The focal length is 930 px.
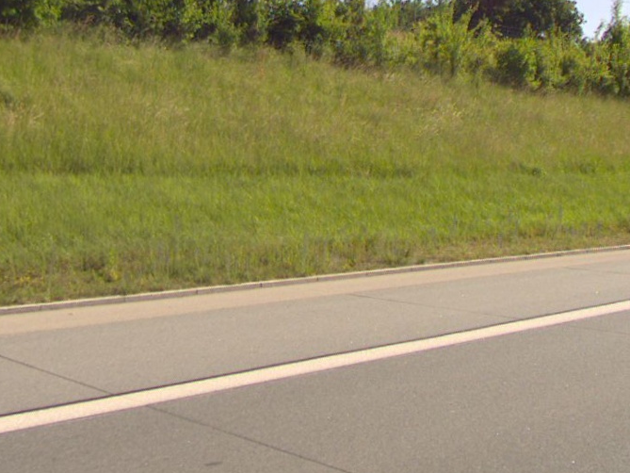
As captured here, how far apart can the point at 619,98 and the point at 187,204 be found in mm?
27563

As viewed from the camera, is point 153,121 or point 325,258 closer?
point 325,258

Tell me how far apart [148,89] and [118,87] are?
3.90ft

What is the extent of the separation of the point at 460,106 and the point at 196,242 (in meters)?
15.1

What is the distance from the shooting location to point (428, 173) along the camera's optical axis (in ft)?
68.5

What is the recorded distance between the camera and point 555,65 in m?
36.6

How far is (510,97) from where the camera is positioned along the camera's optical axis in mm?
29474

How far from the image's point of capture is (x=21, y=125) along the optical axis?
48.4 feet

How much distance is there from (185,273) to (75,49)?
9229 millimetres

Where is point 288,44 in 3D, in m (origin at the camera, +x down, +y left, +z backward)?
(-5.46, 0.79, -27.47)

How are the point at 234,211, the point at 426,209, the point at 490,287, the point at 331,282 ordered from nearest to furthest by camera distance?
the point at 490,287, the point at 331,282, the point at 234,211, the point at 426,209

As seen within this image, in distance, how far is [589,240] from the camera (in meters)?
19.6

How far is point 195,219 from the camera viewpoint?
1450 centimetres

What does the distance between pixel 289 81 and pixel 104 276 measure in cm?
1260

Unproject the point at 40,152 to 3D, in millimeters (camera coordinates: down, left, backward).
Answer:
(-1280, 4388, -14493)

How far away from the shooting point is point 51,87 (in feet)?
55.0

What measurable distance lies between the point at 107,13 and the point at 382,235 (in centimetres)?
1042

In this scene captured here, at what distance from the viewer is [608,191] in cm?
2440

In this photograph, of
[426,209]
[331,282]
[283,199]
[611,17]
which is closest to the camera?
[331,282]

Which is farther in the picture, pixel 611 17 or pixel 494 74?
pixel 611 17

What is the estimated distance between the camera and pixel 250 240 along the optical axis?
560 inches

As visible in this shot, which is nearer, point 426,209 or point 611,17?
point 426,209

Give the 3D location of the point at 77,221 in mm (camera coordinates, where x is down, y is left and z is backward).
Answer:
(-186, 3354, -12961)
